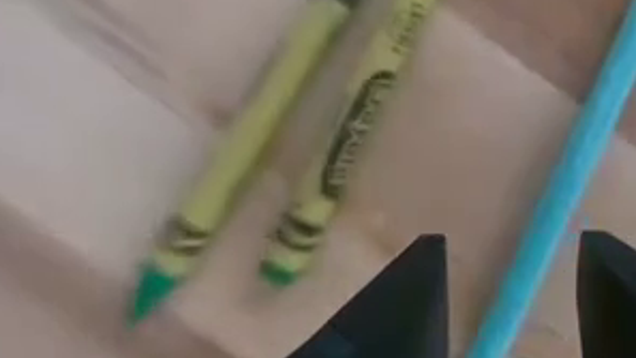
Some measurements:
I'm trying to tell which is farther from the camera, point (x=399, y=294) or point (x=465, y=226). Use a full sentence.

Of point (x=399, y=294) and point (x=465, y=226), the one with the larger depth is point (x=465, y=226).

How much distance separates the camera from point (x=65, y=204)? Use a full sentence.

From where the picture was taken, point (x=65, y=204) is about 6.3 in away.

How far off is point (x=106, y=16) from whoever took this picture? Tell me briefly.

Measured from the camera, point (x=106, y=16) is 6.1 in away.

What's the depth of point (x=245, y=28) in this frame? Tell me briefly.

The scene depth at point (x=245, y=28) is 5.9 in.

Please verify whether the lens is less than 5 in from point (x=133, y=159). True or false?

false

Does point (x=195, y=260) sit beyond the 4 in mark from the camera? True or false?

true

